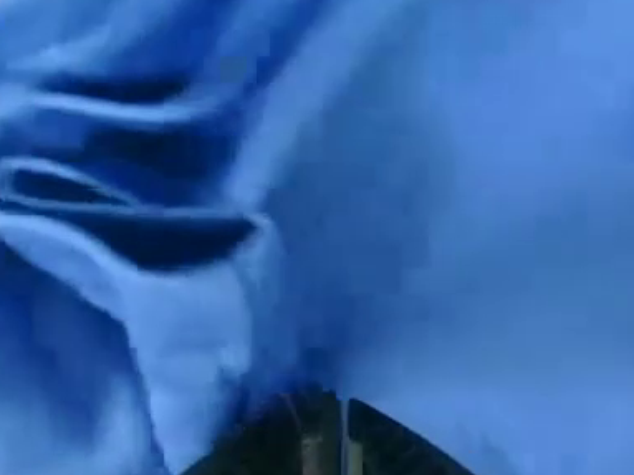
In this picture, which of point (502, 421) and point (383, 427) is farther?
point (502, 421)

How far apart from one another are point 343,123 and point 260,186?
0.73 inches

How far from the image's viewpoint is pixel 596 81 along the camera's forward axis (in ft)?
0.418

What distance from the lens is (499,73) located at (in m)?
0.128

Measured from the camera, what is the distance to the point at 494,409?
15.2 cm

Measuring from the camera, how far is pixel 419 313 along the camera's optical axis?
0.146 meters

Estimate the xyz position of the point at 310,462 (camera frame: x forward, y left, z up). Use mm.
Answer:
(117, 1, -36)

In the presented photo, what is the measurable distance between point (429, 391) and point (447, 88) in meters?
0.061

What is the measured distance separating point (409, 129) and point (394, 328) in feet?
0.130

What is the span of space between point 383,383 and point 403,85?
2.36 inches

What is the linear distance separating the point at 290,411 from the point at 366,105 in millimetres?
54

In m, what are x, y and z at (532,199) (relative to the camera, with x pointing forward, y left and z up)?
(0.136, -0.039, 0.007)

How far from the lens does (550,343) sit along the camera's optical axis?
0.146m

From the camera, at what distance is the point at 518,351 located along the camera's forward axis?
0.483 ft

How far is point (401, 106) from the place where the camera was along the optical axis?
13.1 cm

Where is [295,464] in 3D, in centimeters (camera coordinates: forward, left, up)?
(11.4, 0.3, -3.5)

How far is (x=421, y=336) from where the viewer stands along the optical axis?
147 mm

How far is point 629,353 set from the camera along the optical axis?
0.478ft
